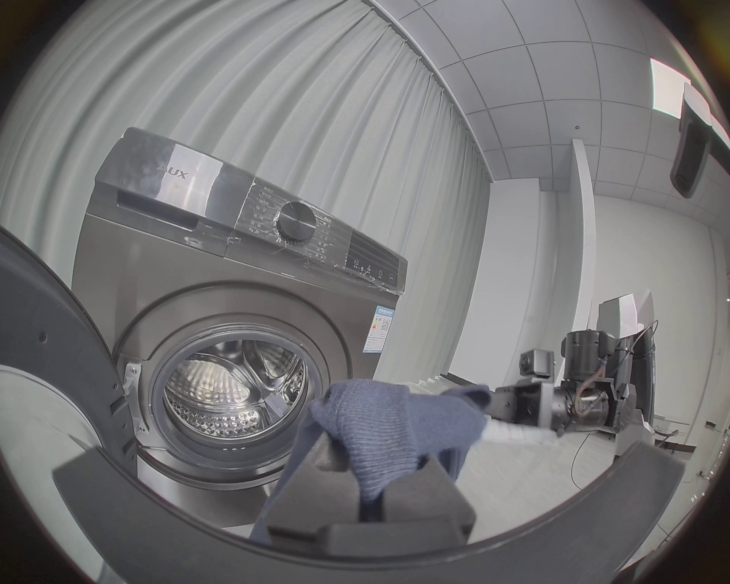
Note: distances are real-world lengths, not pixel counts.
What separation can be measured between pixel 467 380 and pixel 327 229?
2543 mm

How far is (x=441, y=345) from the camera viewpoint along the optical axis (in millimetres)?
2021

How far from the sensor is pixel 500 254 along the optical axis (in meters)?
2.205

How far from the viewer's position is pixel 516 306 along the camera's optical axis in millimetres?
1959

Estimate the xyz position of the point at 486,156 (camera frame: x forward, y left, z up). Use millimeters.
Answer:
(2096, -1669, 1843)

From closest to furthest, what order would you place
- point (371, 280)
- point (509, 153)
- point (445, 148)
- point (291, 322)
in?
point (291, 322), point (371, 280), point (445, 148), point (509, 153)

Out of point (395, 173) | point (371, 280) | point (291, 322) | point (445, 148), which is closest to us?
point (291, 322)

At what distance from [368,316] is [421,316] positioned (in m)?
1.285

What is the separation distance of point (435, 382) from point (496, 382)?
74.0cm

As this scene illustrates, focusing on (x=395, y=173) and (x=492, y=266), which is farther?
(x=492, y=266)

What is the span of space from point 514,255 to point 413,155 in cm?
183.6

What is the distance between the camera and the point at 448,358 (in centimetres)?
223.1

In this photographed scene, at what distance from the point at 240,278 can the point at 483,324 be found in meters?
2.560

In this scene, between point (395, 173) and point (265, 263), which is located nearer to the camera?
point (265, 263)

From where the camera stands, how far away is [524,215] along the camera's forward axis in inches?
81.43

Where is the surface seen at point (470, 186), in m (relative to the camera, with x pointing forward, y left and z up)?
(1.932, -1.219, 1.212)

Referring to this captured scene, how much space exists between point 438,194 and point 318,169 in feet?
3.587

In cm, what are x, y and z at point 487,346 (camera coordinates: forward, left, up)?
(207.4, -147.8, -66.9)

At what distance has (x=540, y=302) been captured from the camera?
1.808 m

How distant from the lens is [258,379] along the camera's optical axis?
56.8 cm

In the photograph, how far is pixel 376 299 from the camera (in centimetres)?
42.2

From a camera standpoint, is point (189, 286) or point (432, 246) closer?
point (189, 286)

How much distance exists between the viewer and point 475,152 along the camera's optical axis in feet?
6.548
